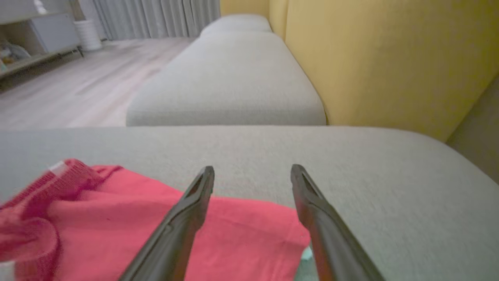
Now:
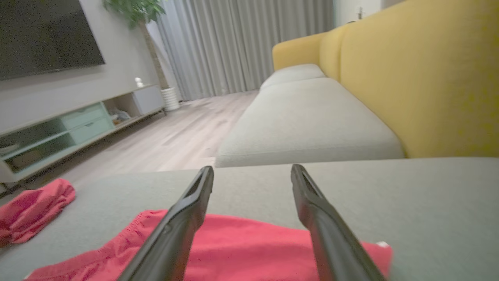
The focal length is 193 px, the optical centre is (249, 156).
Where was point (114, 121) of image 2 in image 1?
[6, 60]
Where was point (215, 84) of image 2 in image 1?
[149, 23]
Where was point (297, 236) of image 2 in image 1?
hidden
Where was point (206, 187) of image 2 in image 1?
on the gripper
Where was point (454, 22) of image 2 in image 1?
out of view
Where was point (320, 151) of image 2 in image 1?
[246, 112]
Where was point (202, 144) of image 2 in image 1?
[128, 96]
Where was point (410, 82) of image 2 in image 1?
[341, 45]
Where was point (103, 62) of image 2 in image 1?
out of view
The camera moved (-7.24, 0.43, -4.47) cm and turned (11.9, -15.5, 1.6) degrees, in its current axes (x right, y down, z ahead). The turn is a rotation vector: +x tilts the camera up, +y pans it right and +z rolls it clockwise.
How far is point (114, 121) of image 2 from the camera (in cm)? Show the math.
In image 1: (6, 60)
Lens distortion: too large to triangulate
Depth ~ 237.3 cm
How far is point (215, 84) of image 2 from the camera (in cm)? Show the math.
In image 1: (149, 23)
Lens distortion: small
Without the rotation = (149, 23) rotated by (-11.9, 15.5, -1.6) degrees = (213, 86)
Disparity in x = 213 - 215 = -2 px, too small to triangulate
Depth ~ 380.1 cm
